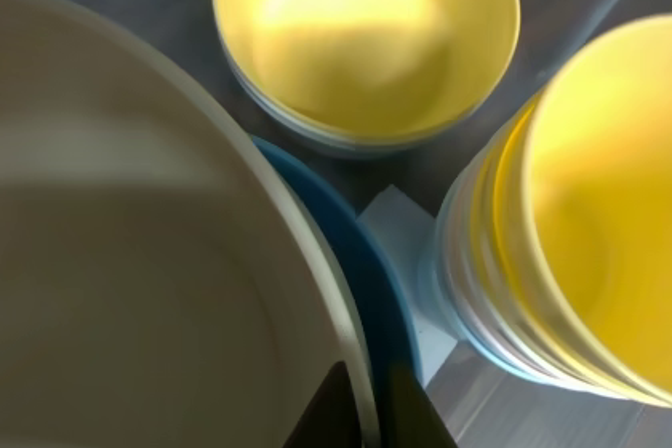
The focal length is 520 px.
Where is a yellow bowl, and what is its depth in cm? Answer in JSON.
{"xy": [367, 0], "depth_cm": 23.9}
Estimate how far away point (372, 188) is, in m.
0.25
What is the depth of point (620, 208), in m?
0.17
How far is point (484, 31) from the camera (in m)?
0.21
